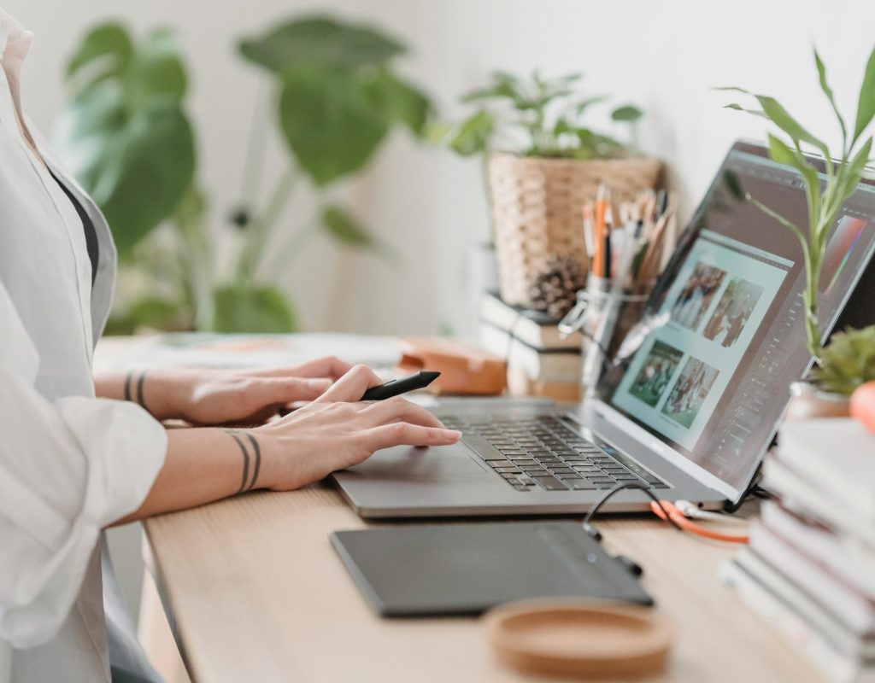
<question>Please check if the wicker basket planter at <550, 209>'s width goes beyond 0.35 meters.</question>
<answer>No</answer>
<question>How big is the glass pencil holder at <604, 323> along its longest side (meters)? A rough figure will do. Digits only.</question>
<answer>0.1</answer>
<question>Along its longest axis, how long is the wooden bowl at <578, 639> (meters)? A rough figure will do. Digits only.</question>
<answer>0.1</answer>
